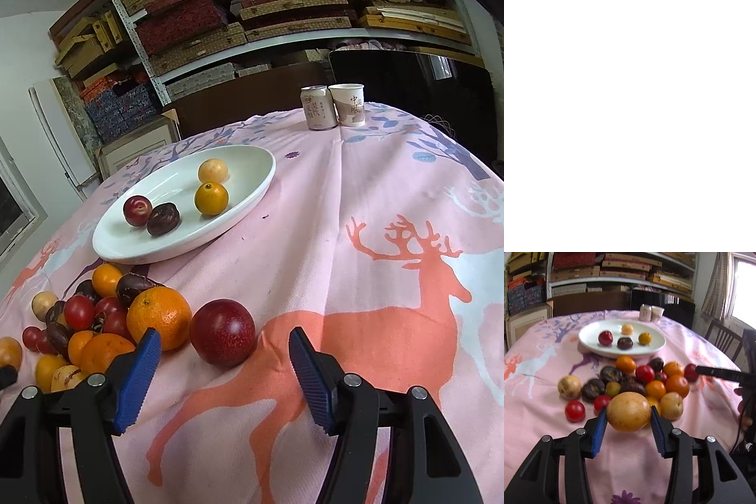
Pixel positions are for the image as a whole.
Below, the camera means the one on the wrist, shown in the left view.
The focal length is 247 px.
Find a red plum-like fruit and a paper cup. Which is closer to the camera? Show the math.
Red plum-like fruit: at (223, 331), depth ≈ 12.9 cm
Paper cup: at (347, 103), depth ≈ 34.2 cm
Compare the depths: 12.9 < 34.2
Closer to the camera: red plum-like fruit
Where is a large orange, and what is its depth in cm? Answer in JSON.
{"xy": [159, 318], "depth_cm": 15.1}
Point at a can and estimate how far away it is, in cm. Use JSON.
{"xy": [318, 107], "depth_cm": 37.1}
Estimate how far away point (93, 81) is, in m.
1.12
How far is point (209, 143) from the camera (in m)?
0.56
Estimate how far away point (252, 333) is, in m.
0.14
